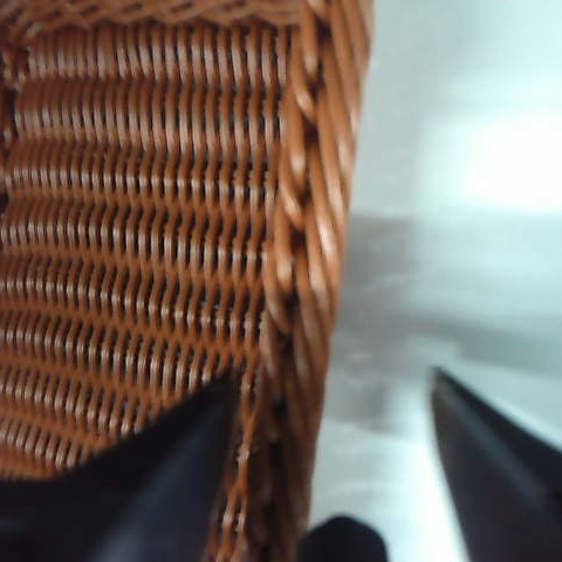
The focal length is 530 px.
the basket at pixel column 152, row 155 camera depth	18 cm.
hand-cam up/down offset from the gripper's centerline to the basket at pixel column 152, row 155	5 cm up.
the basket at pixel column 152, row 155 side relative to gripper (left/right)	Left.
